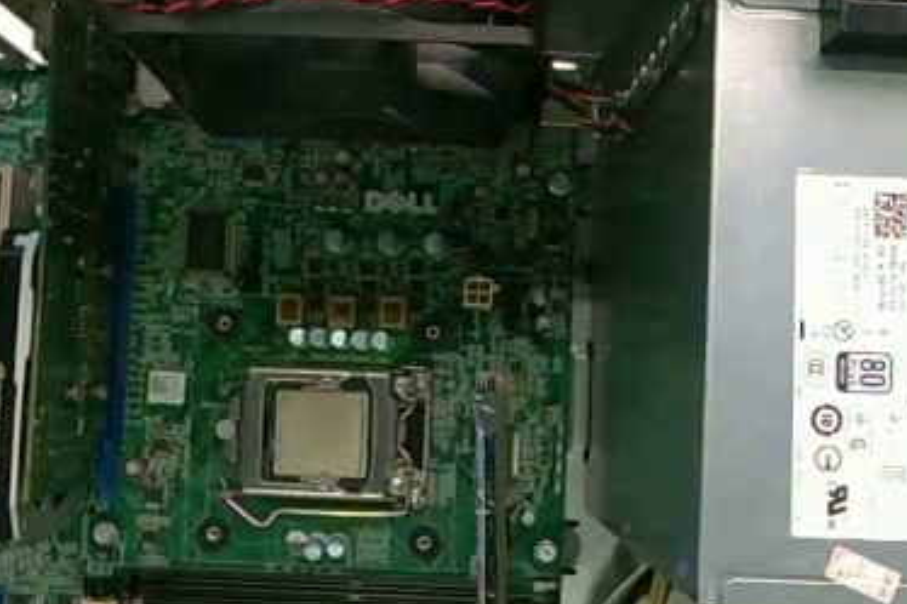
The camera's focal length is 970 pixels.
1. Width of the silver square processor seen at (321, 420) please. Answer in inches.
It measures about 1.3 inches.
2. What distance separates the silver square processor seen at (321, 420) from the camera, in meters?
About 0.338 meters from the camera.
